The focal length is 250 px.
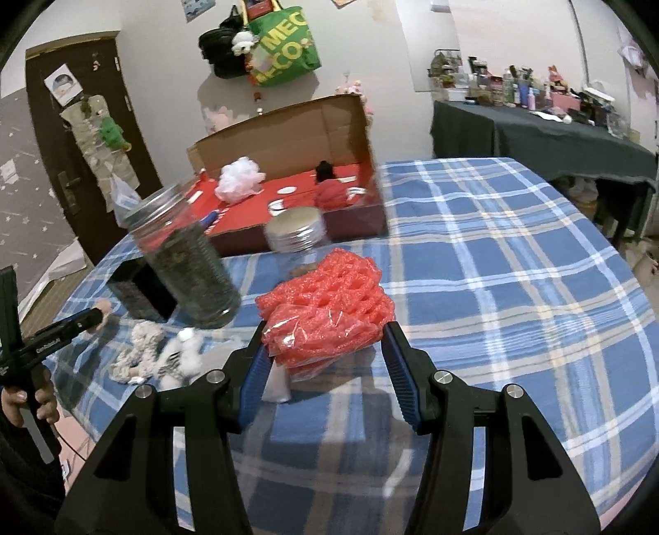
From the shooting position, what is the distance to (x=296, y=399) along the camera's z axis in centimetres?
14.6

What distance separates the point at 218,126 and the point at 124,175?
0.696 meters

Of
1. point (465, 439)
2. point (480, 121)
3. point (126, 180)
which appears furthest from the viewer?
point (126, 180)

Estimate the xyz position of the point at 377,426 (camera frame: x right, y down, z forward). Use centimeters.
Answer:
(2.9, 9.3, 12.1)

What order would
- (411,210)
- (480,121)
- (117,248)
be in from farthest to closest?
(480,121), (117,248), (411,210)

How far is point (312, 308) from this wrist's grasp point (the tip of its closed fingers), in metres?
0.030

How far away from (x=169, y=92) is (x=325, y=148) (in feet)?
4.781

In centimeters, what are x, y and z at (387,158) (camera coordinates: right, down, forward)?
(33.2, -57.6, 130.0)

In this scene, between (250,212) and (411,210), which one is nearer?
(411,210)

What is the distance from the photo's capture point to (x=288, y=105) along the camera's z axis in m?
1.160

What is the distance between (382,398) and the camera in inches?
5.30

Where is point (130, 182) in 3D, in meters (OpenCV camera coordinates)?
(-1.261, -0.513, 1.206)

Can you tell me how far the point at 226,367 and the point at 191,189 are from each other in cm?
47.2

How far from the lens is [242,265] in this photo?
0.272m

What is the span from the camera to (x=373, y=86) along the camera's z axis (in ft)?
3.452

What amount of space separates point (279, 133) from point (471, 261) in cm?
40.5

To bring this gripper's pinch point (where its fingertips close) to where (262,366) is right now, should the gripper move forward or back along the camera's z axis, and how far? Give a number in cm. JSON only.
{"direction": "back", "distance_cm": 3.7}

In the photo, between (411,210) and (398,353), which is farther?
(411,210)

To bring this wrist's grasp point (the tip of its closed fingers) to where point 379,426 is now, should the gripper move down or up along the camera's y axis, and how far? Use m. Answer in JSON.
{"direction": "down", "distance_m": 0.056}

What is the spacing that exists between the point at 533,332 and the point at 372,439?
0.423 feet

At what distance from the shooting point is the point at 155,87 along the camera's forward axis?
106.0 centimetres

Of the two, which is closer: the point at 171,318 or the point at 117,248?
the point at 171,318

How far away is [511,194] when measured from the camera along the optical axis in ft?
0.879

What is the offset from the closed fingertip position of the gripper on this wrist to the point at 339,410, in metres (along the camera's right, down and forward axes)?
(0.006, 0.053, 0.005)

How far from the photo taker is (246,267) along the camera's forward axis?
269mm

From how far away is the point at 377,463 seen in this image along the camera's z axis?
0.102 metres

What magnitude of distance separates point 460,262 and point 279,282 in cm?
17.1
